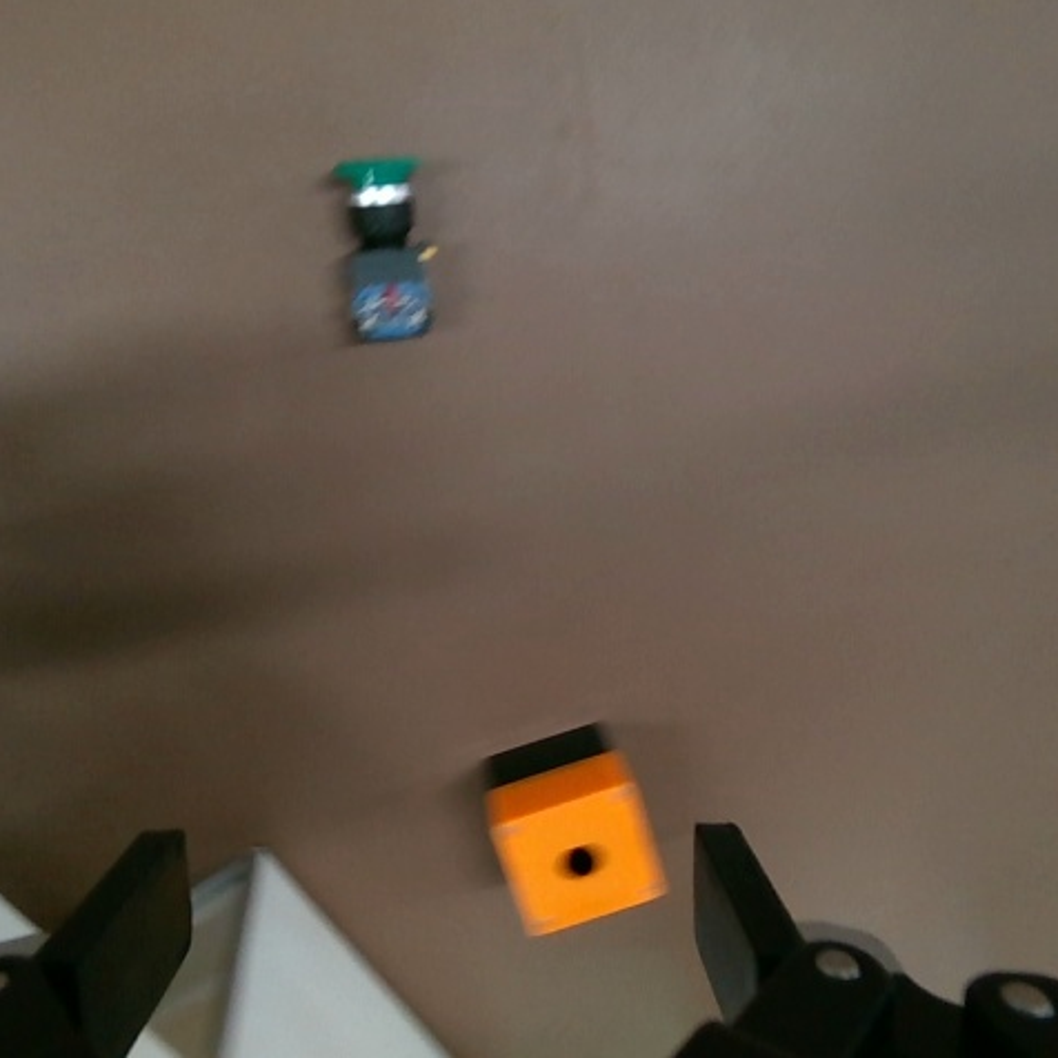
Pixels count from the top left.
To pick up the orange box at column 570, row 830, how wide is it across (mm)?
78

If I'm looking through this camera, how far away is the orange box at column 570, row 830 (mm)?
448

